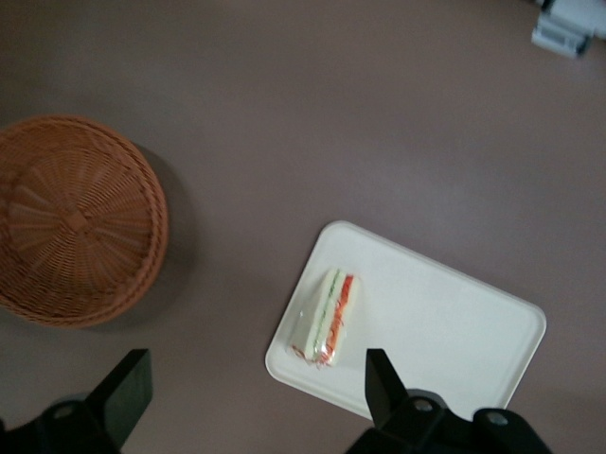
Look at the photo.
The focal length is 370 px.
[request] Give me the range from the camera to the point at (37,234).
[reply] 542 millimetres
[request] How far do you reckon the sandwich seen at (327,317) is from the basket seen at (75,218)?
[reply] 396 millimetres
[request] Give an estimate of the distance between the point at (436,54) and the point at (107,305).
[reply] 597 millimetres
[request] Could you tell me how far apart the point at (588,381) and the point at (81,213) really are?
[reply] 817 millimetres
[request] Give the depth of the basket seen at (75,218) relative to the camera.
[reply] 539 millimetres
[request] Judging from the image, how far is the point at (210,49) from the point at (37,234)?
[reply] 375 millimetres
